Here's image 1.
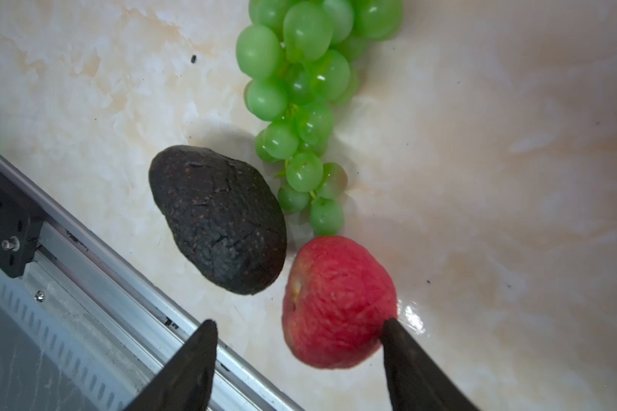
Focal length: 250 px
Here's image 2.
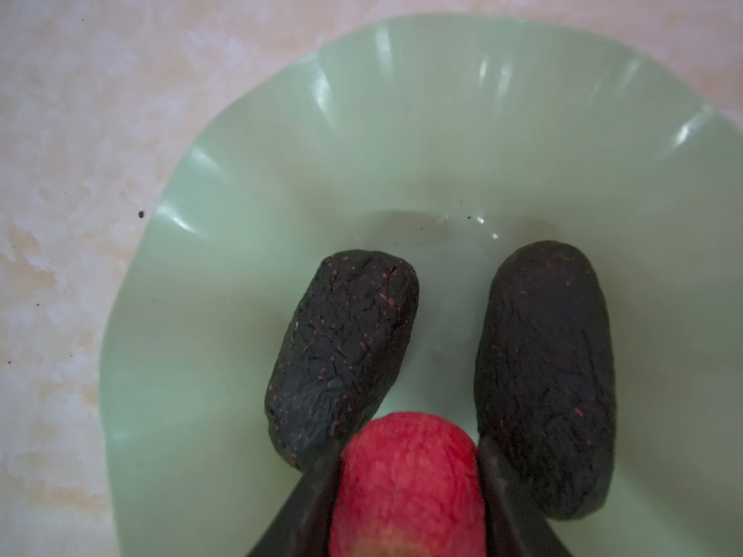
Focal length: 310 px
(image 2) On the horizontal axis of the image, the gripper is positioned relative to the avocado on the left.
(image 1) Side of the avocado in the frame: left.
